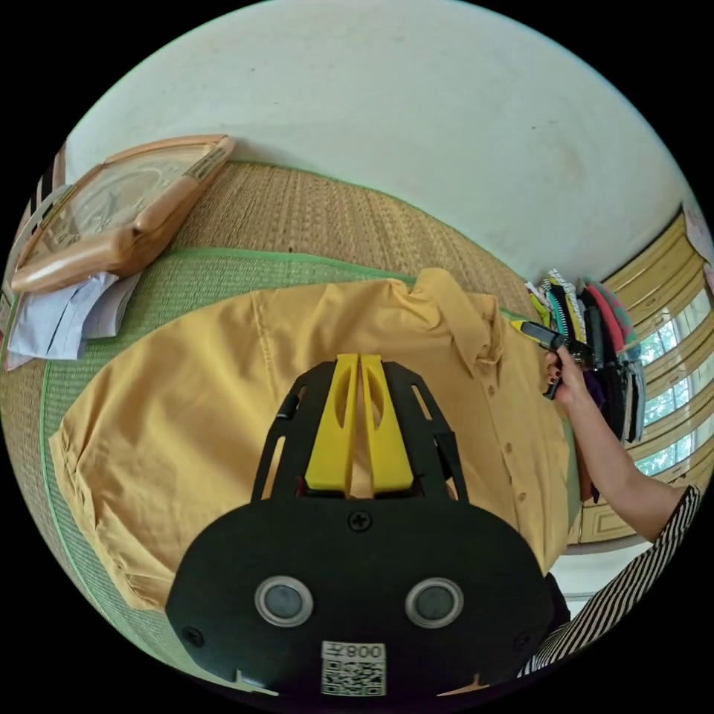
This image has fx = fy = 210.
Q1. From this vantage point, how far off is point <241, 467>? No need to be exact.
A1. 14 centimetres

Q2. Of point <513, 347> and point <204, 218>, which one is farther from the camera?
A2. Point <513, 347>

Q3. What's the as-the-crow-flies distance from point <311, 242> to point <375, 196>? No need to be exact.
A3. 26 centimetres

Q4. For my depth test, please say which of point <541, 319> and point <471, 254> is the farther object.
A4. Point <541, 319>

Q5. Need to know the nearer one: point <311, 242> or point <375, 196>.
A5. Point <311, 242>

